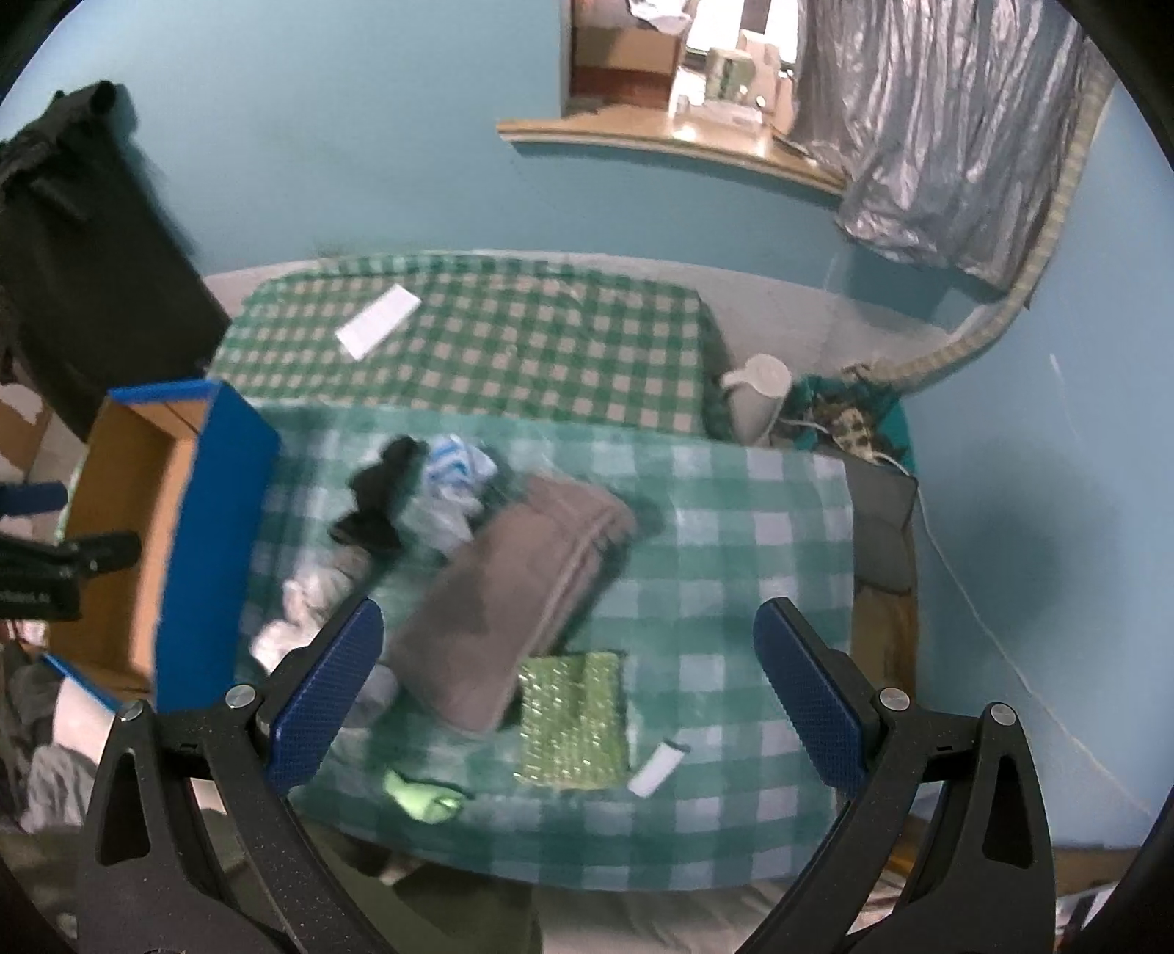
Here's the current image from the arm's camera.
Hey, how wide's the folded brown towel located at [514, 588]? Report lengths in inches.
3.7 in
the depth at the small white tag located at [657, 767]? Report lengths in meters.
0.276 m
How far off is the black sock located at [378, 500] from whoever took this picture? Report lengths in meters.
0.345 m
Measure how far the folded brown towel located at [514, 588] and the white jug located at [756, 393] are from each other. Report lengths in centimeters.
83.6 cm
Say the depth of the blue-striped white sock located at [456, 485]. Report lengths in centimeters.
33.1 cm
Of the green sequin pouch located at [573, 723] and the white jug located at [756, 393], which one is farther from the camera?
the white jug
